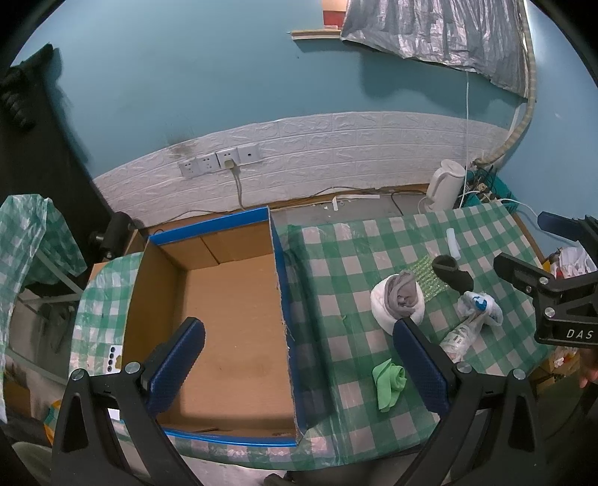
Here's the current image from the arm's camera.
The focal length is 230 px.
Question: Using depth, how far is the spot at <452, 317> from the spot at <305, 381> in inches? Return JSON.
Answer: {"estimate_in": 10.5}

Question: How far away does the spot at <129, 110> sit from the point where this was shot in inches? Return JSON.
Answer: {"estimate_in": 21.6}

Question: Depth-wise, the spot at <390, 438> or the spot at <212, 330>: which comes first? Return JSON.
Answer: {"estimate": "spot at <390, 438>"}

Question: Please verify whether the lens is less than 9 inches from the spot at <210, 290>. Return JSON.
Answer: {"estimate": false}

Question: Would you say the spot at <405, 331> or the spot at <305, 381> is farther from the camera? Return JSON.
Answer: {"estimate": "spot at <305, 381>"}

